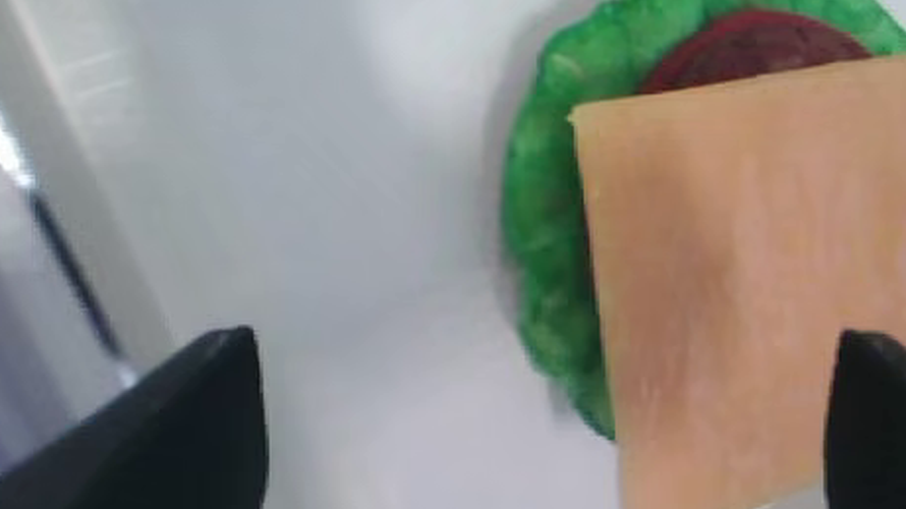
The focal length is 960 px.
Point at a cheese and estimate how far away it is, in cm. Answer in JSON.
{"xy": [775, 285], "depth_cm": 18.3}
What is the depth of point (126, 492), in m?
0.084
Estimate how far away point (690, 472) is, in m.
0.181
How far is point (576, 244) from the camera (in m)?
0.193
